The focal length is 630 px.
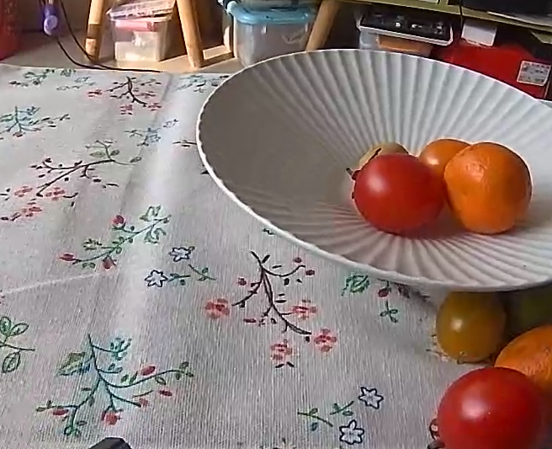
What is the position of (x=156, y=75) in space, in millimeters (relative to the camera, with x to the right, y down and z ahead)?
(-85, -106, 431)

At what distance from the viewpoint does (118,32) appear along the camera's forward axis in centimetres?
121.9

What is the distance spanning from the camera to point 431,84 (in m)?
0.367

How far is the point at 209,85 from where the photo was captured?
410 mm

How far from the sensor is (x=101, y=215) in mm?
294

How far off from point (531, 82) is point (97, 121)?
1.073 metres

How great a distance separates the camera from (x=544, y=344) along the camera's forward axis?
0.207 metres

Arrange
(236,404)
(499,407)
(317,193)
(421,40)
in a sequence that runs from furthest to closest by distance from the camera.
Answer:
(421,40), (317,193), (236,404), (499,407)

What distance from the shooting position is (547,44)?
114.6 cm

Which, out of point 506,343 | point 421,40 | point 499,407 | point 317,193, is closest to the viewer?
point 499,407

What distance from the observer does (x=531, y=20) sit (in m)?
1.119

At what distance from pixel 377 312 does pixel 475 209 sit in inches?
2.55

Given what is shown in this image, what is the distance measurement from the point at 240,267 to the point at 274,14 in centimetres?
102.6

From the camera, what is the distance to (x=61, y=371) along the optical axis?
0.221 meters

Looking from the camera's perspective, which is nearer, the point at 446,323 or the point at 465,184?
the point at 446,323

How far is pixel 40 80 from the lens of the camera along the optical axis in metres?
0.419

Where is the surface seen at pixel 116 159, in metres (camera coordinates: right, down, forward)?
(-0.086, -0.036, 0.332)

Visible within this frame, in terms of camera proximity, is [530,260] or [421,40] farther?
[421,40]

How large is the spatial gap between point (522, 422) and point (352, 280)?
10.7 centimetres

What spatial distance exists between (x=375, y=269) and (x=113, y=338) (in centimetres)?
10.4

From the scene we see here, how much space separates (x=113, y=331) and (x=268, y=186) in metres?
0.092

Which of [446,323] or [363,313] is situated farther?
[363,313]

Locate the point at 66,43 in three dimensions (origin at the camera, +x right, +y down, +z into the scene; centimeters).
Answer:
(-45.2, -39.5, 126.0)
